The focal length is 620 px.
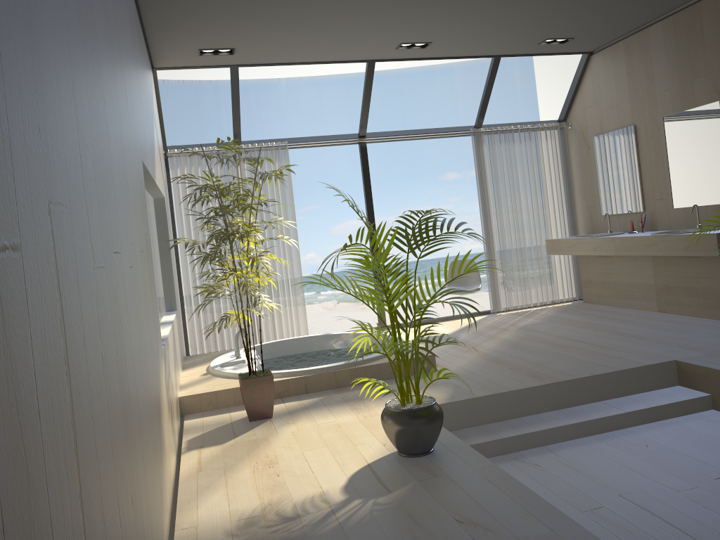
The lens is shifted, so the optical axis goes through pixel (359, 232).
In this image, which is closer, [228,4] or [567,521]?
[567,521]

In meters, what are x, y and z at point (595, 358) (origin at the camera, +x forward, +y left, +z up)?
(4.44, -1.68, -0.90)

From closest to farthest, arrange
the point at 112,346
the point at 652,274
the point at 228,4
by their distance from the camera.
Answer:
the point at 112,346, the point at 228,4, the point at 652,274

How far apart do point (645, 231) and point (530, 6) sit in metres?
2.54

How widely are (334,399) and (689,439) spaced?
210cm

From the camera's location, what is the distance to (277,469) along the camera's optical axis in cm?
294

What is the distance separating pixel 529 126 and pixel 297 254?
3.07 m

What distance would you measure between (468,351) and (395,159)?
1250cm

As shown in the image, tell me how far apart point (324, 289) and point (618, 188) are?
11.3m

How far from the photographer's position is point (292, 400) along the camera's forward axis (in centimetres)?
419

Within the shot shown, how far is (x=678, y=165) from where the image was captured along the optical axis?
5.74m

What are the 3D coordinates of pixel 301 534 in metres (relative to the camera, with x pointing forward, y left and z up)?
(2.26, 0.21, -1.10)

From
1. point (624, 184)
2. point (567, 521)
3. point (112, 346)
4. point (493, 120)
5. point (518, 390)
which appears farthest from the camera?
point (493, 120)

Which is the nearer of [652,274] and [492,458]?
[492,458]

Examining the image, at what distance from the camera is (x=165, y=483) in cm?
252

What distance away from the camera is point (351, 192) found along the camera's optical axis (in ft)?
56.3

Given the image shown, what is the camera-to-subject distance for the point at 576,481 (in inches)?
120

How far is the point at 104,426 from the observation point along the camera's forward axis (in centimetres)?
129

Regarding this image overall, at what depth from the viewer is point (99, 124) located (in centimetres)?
172

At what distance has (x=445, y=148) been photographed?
56.7ft

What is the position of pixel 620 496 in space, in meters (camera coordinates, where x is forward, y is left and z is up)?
(2.86, -1.20, -1.21)

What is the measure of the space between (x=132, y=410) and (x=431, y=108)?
16248mm

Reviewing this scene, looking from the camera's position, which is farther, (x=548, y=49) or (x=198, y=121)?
(x=198, y=121)
